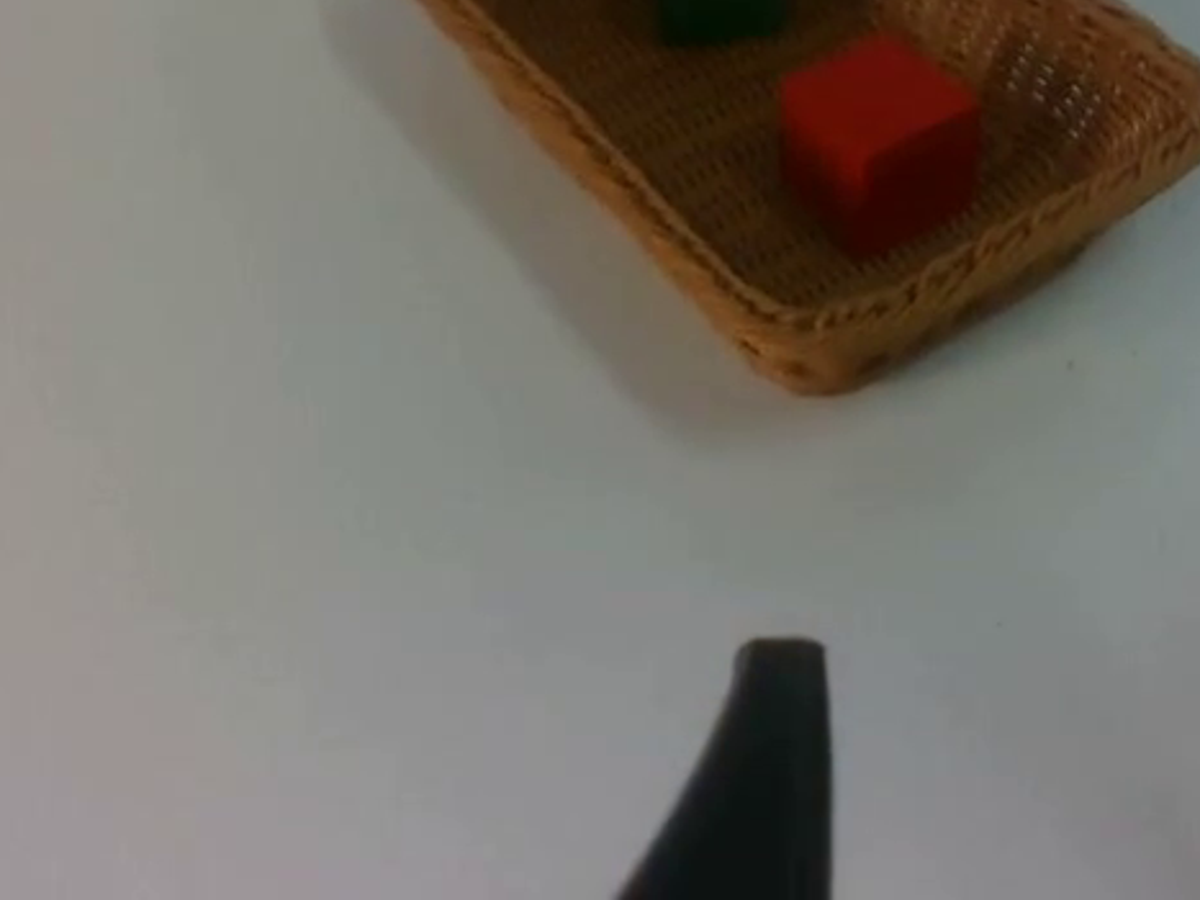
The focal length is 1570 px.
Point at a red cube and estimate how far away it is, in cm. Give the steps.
Position in the image: (880, 129)
Edges: (791, 186), (973, 95)
Span in pixels = √((973 − 791)² + (186 − 95)²) = 203 px
Actual span ≈ 7.1 cm
Depth = focal length × actual span ÷ span in pixels = 1570 × 7.1 ÷ 203 = 54.9 cm
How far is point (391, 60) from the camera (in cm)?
63.7
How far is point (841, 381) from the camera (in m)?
0.51
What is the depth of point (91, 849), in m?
0.42
